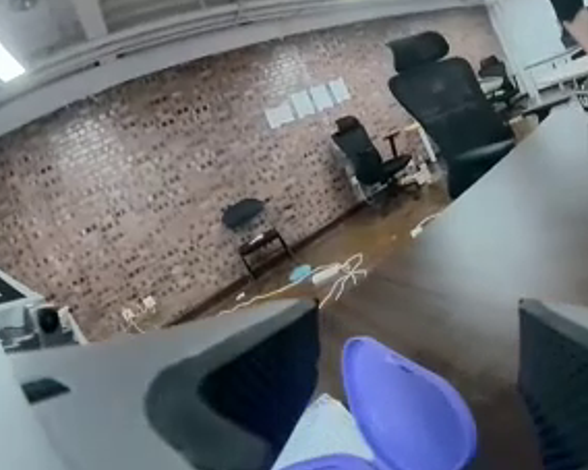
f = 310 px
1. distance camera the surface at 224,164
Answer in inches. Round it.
137 in
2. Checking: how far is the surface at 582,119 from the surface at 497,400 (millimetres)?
671 mm
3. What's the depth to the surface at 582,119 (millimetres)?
458 mm
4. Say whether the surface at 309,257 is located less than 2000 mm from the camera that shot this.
no
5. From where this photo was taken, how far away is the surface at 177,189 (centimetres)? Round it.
335 cm
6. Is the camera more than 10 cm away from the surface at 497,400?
yes
